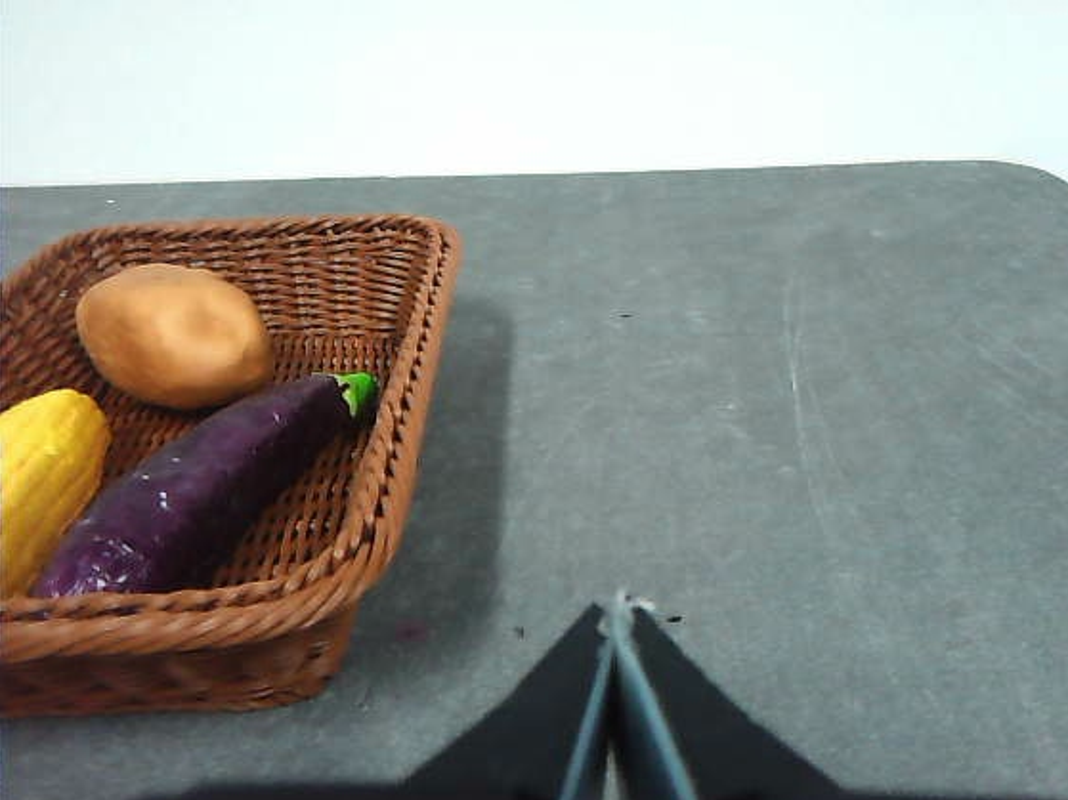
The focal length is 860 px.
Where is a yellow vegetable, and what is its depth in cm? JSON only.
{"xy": [56, 438], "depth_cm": 29.7}
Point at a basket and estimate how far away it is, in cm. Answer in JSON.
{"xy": [352, 291], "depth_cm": 43.2}
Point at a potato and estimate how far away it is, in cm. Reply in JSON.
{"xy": [170, 333], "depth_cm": 33.3}
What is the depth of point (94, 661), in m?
0.23
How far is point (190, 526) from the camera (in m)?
0.26
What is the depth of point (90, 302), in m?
0.34
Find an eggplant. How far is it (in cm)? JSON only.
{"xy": [157, 533], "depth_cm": 25.0}
